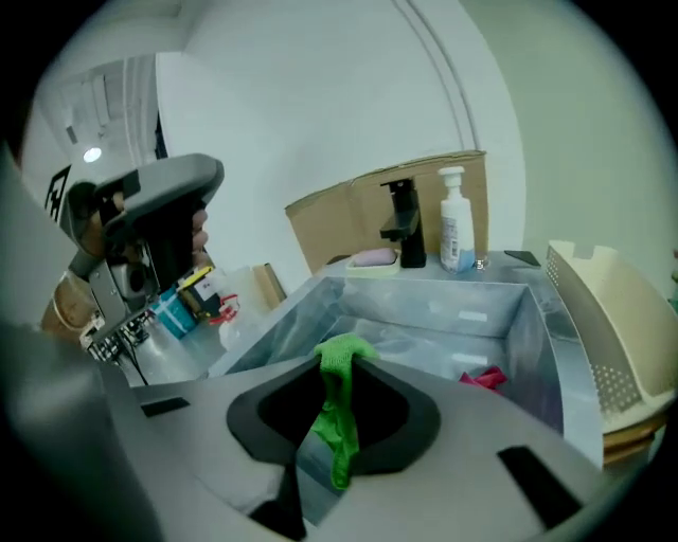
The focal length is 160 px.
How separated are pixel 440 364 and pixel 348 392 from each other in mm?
249

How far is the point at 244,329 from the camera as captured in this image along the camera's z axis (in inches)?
25.43

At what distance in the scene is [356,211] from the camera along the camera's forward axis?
419 mm

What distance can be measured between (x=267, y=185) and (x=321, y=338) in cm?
61.0

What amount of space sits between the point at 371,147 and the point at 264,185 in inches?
18.53

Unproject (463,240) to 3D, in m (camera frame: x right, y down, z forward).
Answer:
(0.191, -0.052, 0.208)

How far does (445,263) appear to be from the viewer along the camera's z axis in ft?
0.832

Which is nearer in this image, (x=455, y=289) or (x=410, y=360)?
(x=455, y=289)

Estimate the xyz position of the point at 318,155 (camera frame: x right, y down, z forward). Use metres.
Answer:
(-0.062, -0.353, 0.405)

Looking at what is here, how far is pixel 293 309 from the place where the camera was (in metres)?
0.325

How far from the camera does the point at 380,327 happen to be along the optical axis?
0.372 meters

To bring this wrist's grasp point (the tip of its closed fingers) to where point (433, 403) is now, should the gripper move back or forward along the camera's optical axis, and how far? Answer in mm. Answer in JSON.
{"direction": "back", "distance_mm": 60}

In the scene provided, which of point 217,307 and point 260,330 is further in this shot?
point 217,307

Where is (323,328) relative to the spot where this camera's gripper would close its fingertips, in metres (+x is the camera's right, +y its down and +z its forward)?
(-0.034, 0.087, 0.291)

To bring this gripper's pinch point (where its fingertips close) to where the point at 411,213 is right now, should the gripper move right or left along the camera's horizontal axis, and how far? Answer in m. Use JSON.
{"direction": "right", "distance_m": 0.120}

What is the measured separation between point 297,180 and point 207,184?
0.469m

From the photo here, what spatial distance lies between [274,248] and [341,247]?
0.417m

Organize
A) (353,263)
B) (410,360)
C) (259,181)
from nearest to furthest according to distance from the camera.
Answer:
(410,360), (353,263), (259,181)

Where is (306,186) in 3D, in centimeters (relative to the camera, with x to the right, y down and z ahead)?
(-10.8, -29.1, 48.5)

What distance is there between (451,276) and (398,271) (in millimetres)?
102

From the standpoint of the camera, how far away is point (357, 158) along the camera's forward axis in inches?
14.19

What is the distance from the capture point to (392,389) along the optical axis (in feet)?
0.200

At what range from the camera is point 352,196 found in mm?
402

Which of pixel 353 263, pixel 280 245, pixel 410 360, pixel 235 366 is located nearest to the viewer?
pixel 235 366

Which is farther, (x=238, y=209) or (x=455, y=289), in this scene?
(x=238, y=209)

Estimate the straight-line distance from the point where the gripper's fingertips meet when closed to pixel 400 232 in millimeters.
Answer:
152

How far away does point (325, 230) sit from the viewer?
20.36 inches
